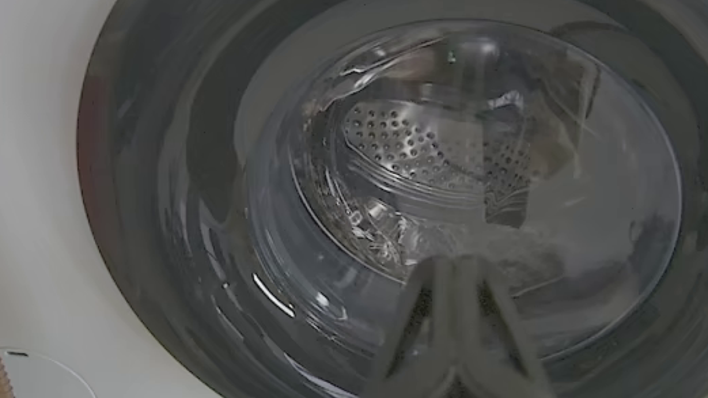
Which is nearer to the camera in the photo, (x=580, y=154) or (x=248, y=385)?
(x=580, y=154)

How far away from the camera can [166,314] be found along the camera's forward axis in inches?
22.06

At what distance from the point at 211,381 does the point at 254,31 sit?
0.31 metres

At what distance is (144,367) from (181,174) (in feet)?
0.78

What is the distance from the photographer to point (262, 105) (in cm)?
49.4

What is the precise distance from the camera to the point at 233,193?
1.730ft

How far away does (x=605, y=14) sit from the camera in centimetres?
39.8

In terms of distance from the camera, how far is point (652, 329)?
499 millimetres

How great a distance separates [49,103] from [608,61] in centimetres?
39.4

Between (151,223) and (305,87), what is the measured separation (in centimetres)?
15.2

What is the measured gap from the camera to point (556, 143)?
494 millimetres

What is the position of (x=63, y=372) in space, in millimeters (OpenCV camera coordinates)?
(-274, 166, 683)

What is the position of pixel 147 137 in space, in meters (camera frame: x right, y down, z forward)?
(-0.140, -0.042, 0.493)

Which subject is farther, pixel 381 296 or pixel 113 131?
pixel 381 296

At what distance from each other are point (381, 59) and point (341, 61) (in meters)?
0.03

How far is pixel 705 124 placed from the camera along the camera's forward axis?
1.337ft

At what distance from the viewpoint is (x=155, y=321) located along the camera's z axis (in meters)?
0.56

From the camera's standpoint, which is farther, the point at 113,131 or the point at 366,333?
the point at 366,333

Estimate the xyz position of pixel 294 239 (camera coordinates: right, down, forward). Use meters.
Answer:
(-0.048, 0.033, 0.571)

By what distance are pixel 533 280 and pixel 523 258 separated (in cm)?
2.2

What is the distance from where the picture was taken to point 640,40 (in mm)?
397
